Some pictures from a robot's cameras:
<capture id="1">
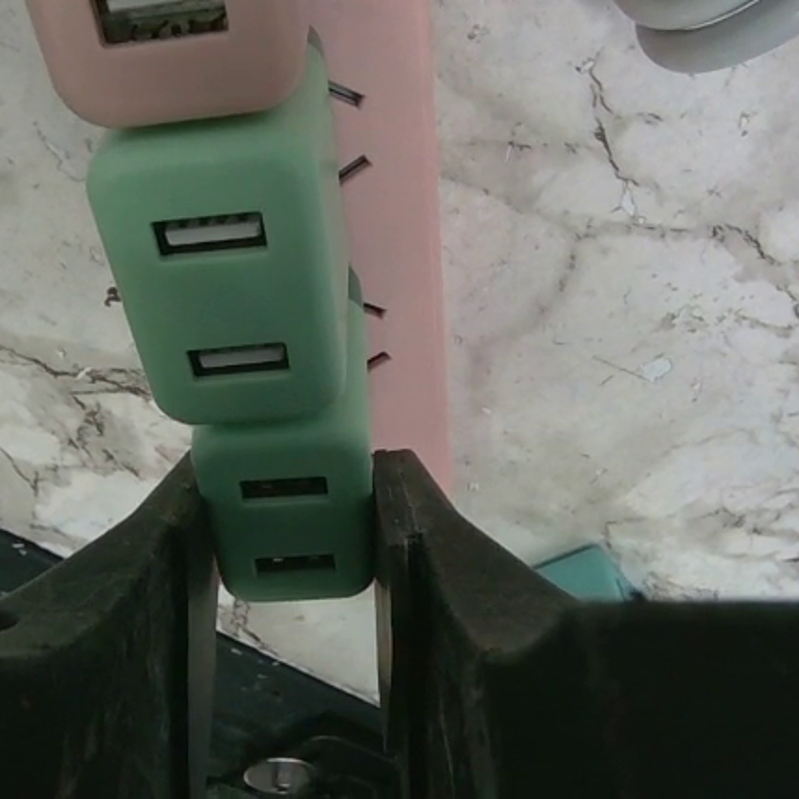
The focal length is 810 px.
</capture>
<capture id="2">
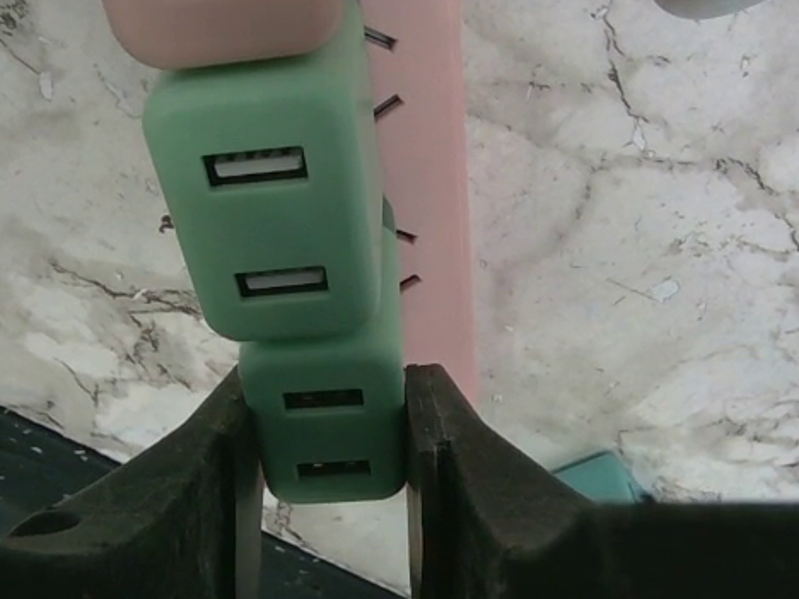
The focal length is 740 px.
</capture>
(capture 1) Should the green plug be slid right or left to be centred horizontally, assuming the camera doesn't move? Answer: Right
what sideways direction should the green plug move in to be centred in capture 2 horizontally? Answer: Right
